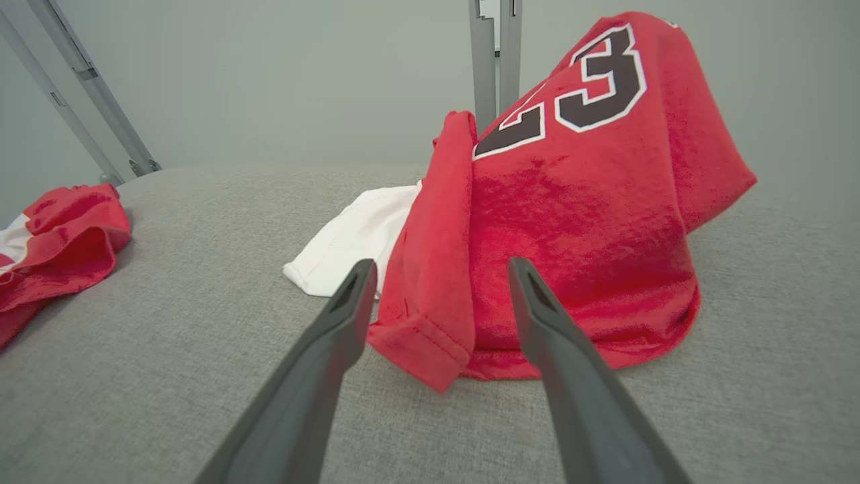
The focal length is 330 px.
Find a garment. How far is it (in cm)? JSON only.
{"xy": [605, 167], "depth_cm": 15.3}
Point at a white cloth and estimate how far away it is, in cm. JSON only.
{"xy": [357, 237], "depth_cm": 24.4}
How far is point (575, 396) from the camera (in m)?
0.065
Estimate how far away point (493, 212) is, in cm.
18.3
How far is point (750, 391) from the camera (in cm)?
13.4
